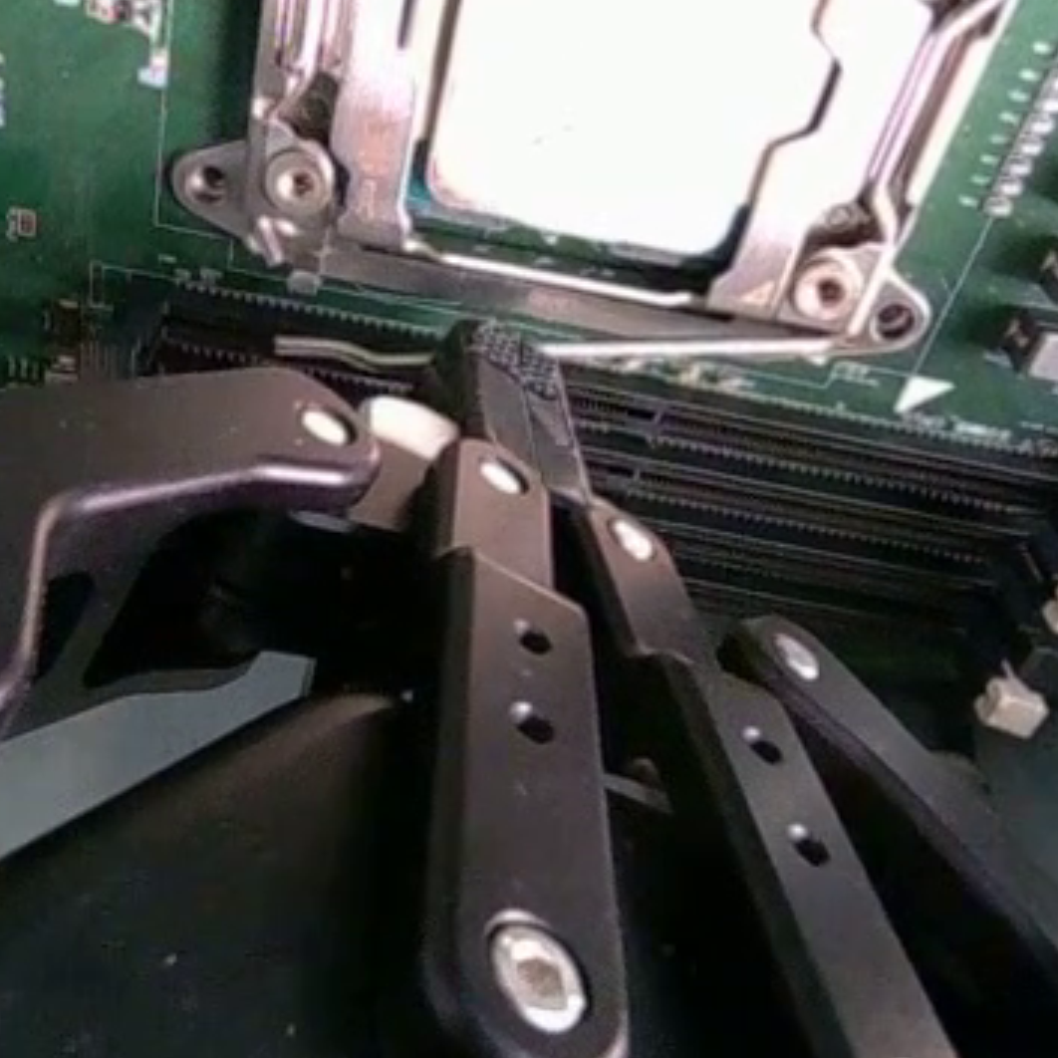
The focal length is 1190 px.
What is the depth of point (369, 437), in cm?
11.6
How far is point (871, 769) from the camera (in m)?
0.107
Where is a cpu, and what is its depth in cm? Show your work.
Pixel: (629, 52)
Edge pixels: (455, 11), (823, 91)
Size in pixels = √((823 - 455)² + (91 - 11)²) = 377 px
Physical size ≈ 4.4 cm
Distance = focal length · physical size / size in pixels = 1190 · 4.4 / 377 = 13.9 cm
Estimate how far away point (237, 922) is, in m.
0.068
